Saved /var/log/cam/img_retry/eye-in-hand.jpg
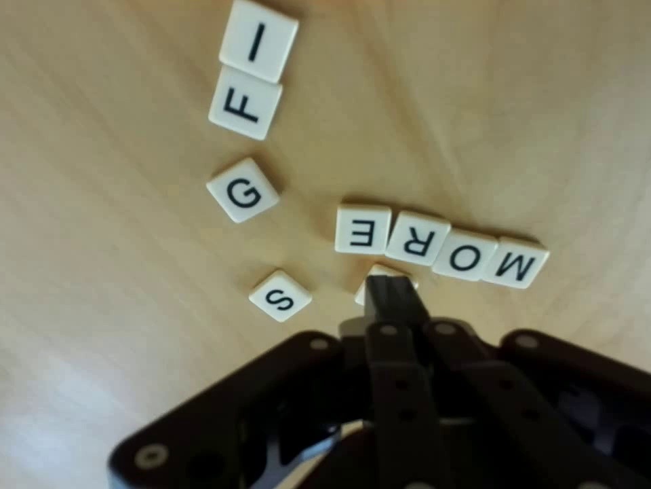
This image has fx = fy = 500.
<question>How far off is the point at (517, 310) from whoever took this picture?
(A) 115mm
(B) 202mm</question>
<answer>B</answer>
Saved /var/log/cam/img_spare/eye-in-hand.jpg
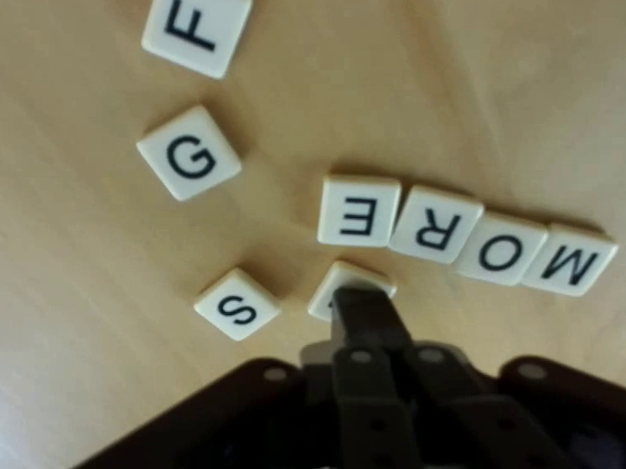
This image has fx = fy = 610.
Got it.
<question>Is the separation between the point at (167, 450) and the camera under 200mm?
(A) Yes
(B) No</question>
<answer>A</answer>
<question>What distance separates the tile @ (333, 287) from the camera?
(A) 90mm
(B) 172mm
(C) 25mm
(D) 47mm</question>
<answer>B</answer>
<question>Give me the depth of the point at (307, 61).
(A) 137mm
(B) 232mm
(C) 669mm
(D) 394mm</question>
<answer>A</answer>
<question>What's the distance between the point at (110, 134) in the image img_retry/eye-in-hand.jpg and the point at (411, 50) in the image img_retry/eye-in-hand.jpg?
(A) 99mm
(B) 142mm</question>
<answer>A</answer>
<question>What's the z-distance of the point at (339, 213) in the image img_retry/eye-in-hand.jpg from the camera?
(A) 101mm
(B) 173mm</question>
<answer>B</answer>
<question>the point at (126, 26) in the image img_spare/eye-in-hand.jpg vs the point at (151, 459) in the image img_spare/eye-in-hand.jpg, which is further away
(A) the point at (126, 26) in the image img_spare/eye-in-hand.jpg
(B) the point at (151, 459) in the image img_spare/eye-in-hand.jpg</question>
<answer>A</answer>
